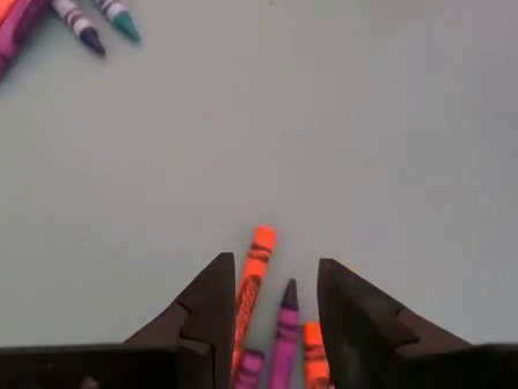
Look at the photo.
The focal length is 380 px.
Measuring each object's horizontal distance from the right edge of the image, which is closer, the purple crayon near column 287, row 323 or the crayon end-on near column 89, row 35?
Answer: the purple crayon
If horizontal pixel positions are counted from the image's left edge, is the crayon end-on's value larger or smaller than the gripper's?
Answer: smaller
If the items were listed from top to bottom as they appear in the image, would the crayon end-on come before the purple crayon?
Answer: yes
